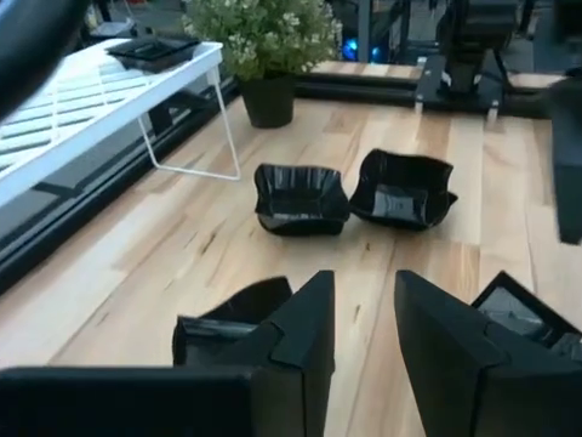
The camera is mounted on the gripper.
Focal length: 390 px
For this image, determine the depth of the spot at pixel (x=230, y=89). (Unit: meters) Use a full sentence.
=> From the lens, the spot at pixel (x=230, y=89) is about 0.648 metres away.
whats closer to the camera the spot at pixel (x=364, y=107) or the spot at pixel (x=409, y=262)
Use a full sentence.
=> Checking the spot at pixel (x=364, y=107) against the spot at pixel (x=409, y=262), the one with less depth is the spot at pixel (x=409, y=262).
Give an estimate of the distance between the spot at pixel (x=230, y=89) and the spot at pixel (x=327, y=100). (Unit: meters) Use a full sentence.
=> The spot at pixel (x=230, y=89) and the spot at pixel (x=327, y=100) sit about 0.158 metres from each other.
Check whether the spot at pixel (x=220, y=351) lies at a greater depth than the spot at pixel (x=160, y=80).
=> No
